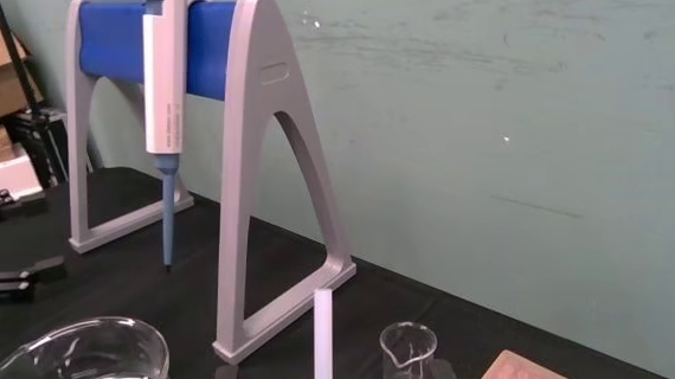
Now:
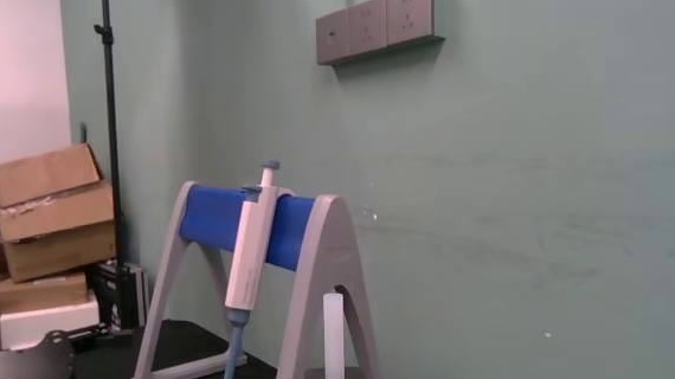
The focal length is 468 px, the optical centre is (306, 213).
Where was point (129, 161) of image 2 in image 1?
out of view
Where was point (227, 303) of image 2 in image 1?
[149, 149]
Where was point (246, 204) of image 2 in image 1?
[148, 18]
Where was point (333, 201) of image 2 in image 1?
[259, 2]
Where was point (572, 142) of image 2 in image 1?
out of view
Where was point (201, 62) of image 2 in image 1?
out of view
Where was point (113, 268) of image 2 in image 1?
[30, 117]
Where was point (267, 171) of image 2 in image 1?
out of view
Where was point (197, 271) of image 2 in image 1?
[129, 110]
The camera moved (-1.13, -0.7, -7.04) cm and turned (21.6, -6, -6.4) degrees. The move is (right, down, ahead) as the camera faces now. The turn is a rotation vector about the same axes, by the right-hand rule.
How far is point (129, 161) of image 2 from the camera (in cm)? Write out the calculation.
Same point in image 1: out of view, so can't triangulate
Estimated depth ≈ 178.1 cm
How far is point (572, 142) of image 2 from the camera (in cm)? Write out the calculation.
Same point in image 1: out of view, so can't triangulate
Estimated depth ≈ 59.6 cm
